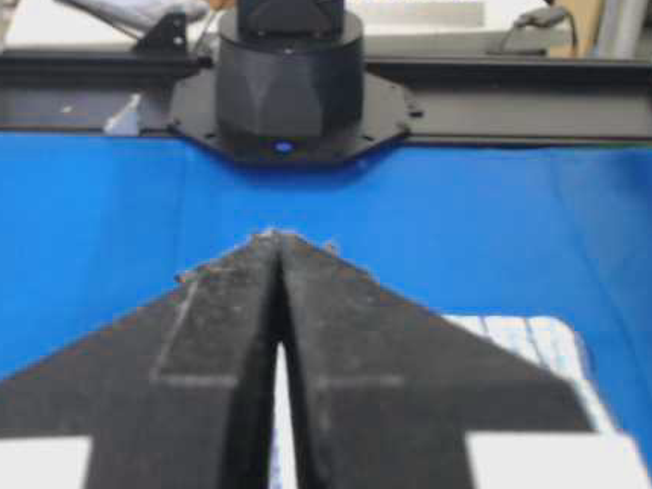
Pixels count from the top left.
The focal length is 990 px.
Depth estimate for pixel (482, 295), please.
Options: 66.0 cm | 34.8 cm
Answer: 66.0 cm
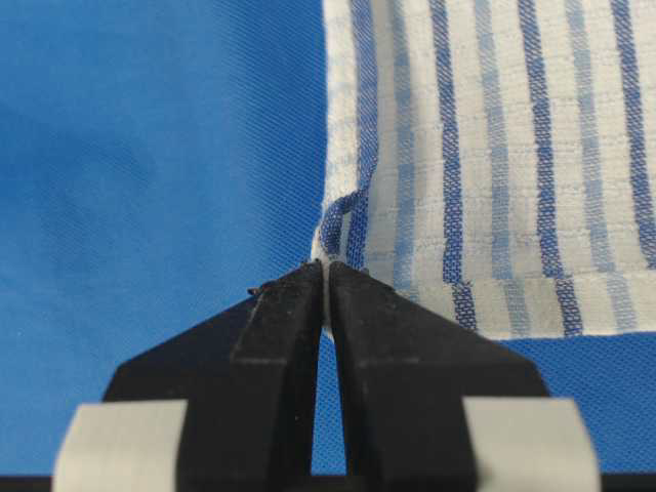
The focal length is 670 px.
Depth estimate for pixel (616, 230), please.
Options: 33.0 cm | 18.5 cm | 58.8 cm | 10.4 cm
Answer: 18.5 cm
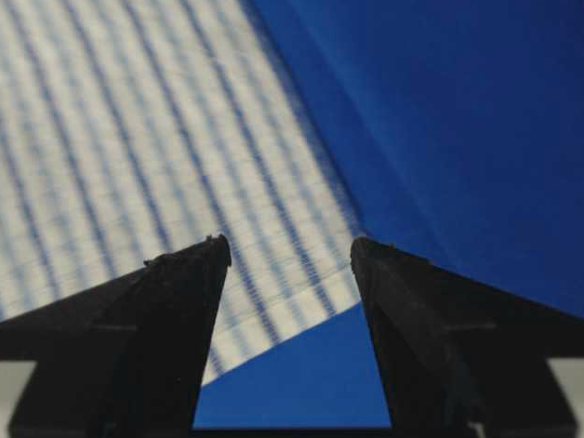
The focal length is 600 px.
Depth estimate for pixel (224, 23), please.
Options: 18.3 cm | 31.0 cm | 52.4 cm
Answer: 31.0 cm
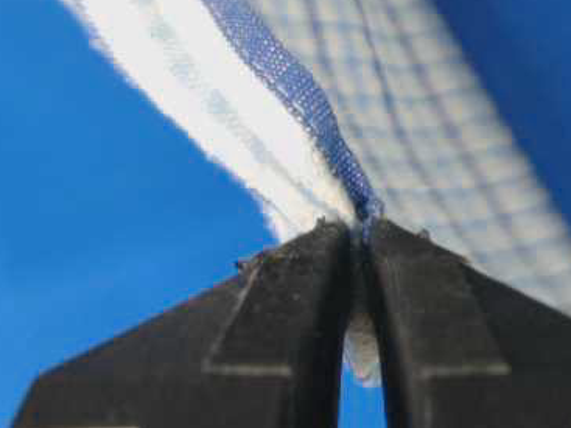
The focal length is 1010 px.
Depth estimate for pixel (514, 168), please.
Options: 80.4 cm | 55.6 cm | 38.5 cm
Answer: 38.5 cm
